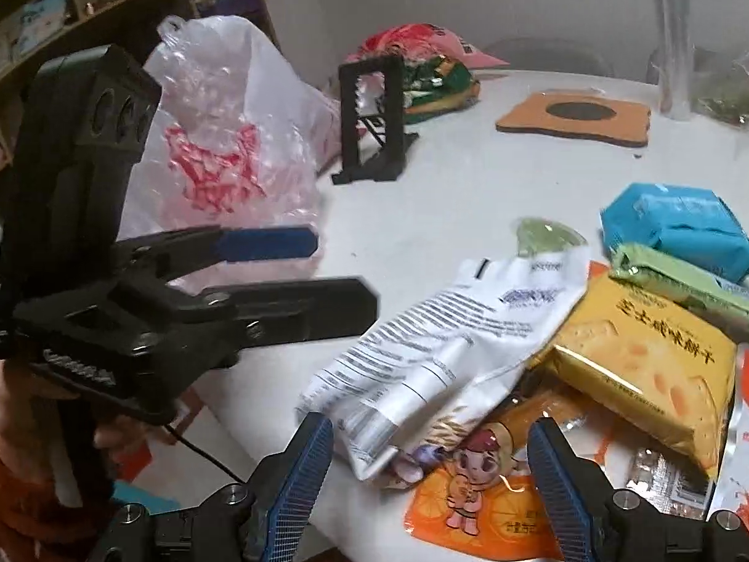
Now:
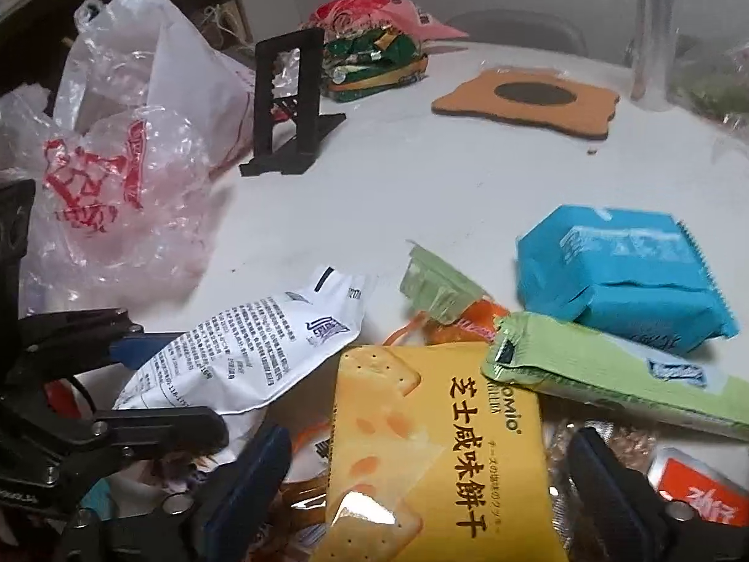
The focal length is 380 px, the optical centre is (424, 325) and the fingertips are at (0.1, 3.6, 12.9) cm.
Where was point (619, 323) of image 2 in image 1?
[685, 254]
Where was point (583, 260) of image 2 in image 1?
[651, 214]
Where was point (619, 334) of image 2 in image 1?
[686, 260]
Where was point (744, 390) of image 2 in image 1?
out of view
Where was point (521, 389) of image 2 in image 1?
[640, 289]
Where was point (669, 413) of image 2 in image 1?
[736, 315]
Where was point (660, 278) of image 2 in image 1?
[707, 225]
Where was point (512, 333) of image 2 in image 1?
[625, 250]
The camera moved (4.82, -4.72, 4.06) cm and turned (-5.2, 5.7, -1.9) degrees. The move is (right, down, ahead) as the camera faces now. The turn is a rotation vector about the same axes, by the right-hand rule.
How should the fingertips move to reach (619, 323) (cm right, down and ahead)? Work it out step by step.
Same point in image 1: (685, 254)
Lens distortion: too large to triangulate
Depth ≈ 13.4 cm
Right of the camera ≈ 7.6 cm
Down from the camera ≈ -0.1 cm
From the fingertips = (right, down, depth) - fingertips = (7.6, -0.1, 13.4) - (0.1, 3.6, 12.9) = (7.5, -3.7, 0.5) cm
Between the fingers? no
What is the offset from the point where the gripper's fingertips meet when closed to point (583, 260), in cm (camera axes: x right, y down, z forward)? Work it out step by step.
Same point in image 1: (651, 214)
Lens distortion: too large to triangulate
Depth ≈ 14.4 cm
Right of the camera ≈ 6.5 cm
Down from the camera ≈ -2.7 cm
From the fingertips = (right, down, depth) - fingertips = (6.5, -2.7, 14.4) - (0.1, 3.6, 12.9) = (6.4, -6.3, 1.5) cm
Between the fingers? no
